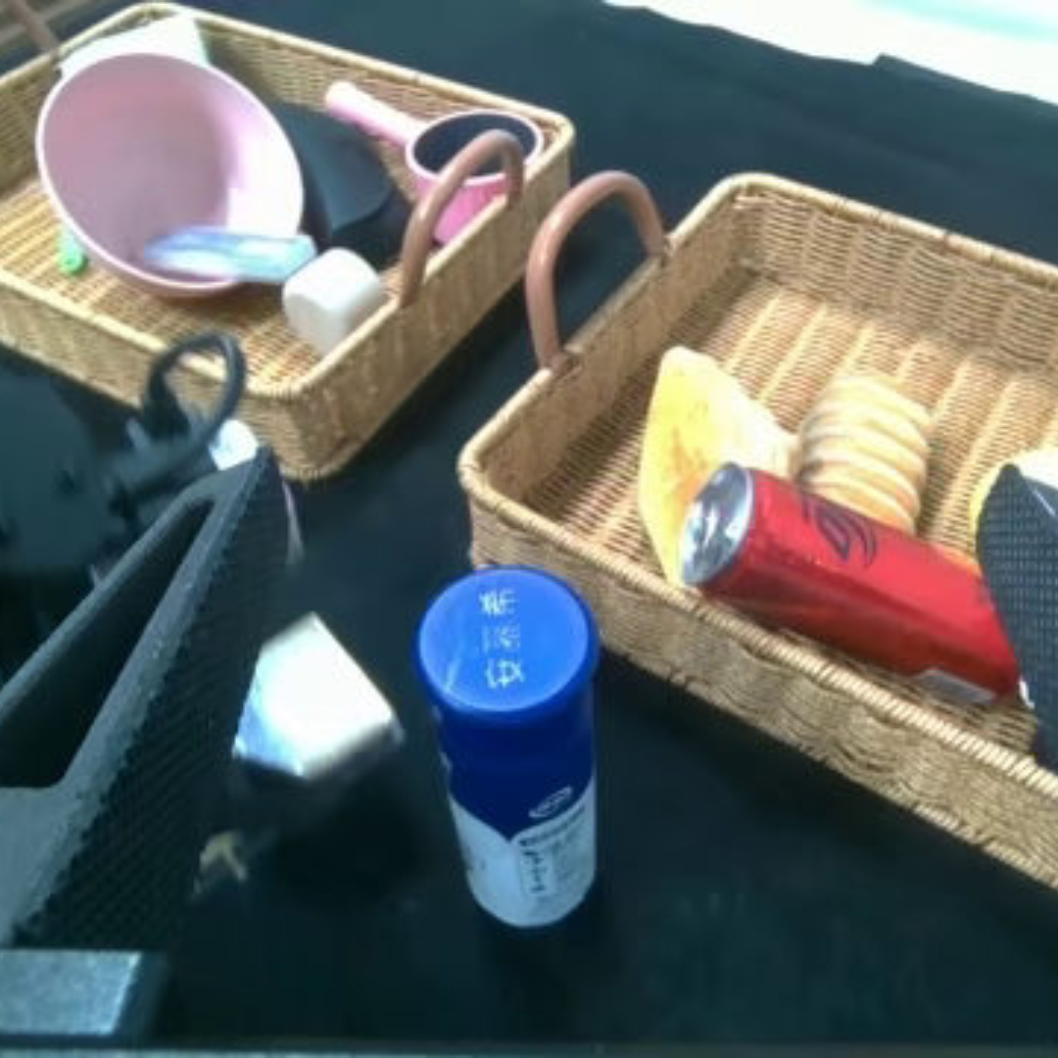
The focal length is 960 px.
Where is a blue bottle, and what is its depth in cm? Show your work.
Position in the image: (518, 733)
Endpoints: (439, 746), (592, 746)
Size in the image = 592 - 439 = 153 px
Real size: about 4.3 cm
Depth = focal length * real size / size in the image = 960 * 4.3 / 153 = 27.0 cm
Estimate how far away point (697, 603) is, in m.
0.387
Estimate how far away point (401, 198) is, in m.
0.634
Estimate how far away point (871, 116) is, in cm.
73.3
